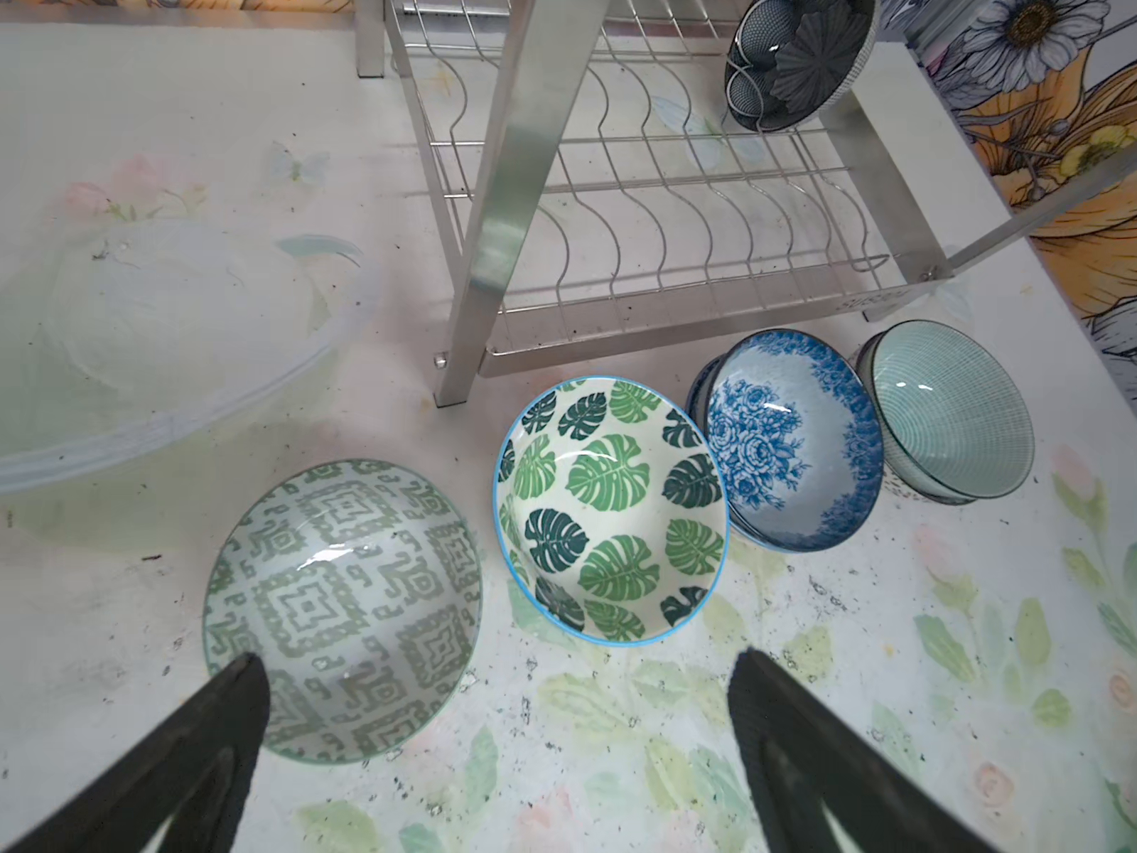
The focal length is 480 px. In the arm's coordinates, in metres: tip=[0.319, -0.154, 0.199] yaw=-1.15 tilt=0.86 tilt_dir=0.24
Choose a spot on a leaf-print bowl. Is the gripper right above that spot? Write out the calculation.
Leaf-print bowl: at (613, 509)
Spot straight below the gripper: (435, 643)
Offset right in the picture ~ 0.102 m
Offset up in the picture ~ 0.066 m
Picture right, in the arm's axes = (cos(yaw), sin(yaw)) = (cos(-1.15), sin(-1.15)) = (0.408, -0.913)
Picture up, in the arm's axes = (-sin(yaw), cos(yaw)) = (0.913, 0.408)
Move = offset right * picture right + offset up * picture up = 0.102 * (0.408, -0.913) + 0.066 * (0.913, 0.408) = (0.102, -0.066) m
New position = tip + move = (0.319, -0.154) + (0.102, -0.066) = (0.421, -0.220) m
Length of the move = sqrt(0.102**2 + (-0.066)**2) = 0.121 m
Lined up (within 0.02 m)? 0.121 >= 0.02, so no
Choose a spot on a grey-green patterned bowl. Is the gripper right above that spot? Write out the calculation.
Grey-green patterned bowl: at (347, 605)
Spot straight below the gripper: (435, 643)
Offset right in the picture ~ -0.046 m
Offset up in the picture ~ 0.017 m
Picture right, in the arm's axes = (cos(yaw), sin(yaw)) = (cos(-1.15), sin(-1.15)) = (0.408, -0.913)
Picture up, in the arm's axes = (-sin(yaw), cos(yaw)) = (0.913, 0.408)
Move = offset right * picture right + offset up * picture up = -0.046 * (0.408, -0.913) + 0.017 * (0.913, 0.408) = (-0.003, 0.049) m
New position = tip + move = (0.319, -0.154) + (-0.003, 0.049) = (0.316, -0.105) m
Length of the move = sqrt((-0.003)**2 + 0.049**2) = 0.049 m
Lined up (within 0.02 m)? 0.049 >= 0.02, so no
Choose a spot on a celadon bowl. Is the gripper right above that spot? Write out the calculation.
Celadon bowl: at (952, 413)
Spot straight below the gripper: (435, 643)
Offset right in the picture ~ 0.360 m
Offset up in the picture ~ 0.133 m
Picture right, in the arm's axes = (cos(yaw), sin(yaw)) = (cos(-1.15), sin(-1.15)) = (0.408, -0.913)
Picture up, in the arm's axes = (-sin(yaw), cos(yaw)) = (0.913, 0.408)
Move = offset right * picture right + offset up * picture up = 0.360 * (0.408, -0.913) + 0.133 * (0.913, 0.408) = (0.268, -0.274) m
New position = tip + move = (0.319, -0.154) + (0.268, -0.274) = (0.587, -0.428) m
Length of the move = sqrt(0.268**2 + (-0.274)**2) = 0.383 m
Lined up (within 0.02 m)? 0.383 >= 0.02, so no
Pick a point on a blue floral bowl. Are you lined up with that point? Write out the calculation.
Blue floral bowl: at (791, 443)
Spot straight below the gripper: (435, 643)
Offset right in the picture ~ 0.230 m
Offset up in the picture ~ 0.108 m
Picture right, in the arm's axes = (cos(yaw), sin(yaw)) = (cos(-1.15), sin(-1.15)) = (0.408, -0.913)
Picture up, in the arm's axes = (-sin(yaw), cos(yaw)) = (0.913, 0.408)
Move = offset right * picture right + offset up * picture up = 0.230 * (0.408, -0.913) + 0.108 * (0.913, 0.408) = (0.192, -0.166) m
New position = tip + move = (0.319, -0.154) + (0.192, -0.166) = (0.511, -0.320) m
Length of the move = sqrt(0.192**2 + (-0.166)**2) = 0.254 m
Lined up (within 0.02 m)? 0.254 >= 0.02, so no
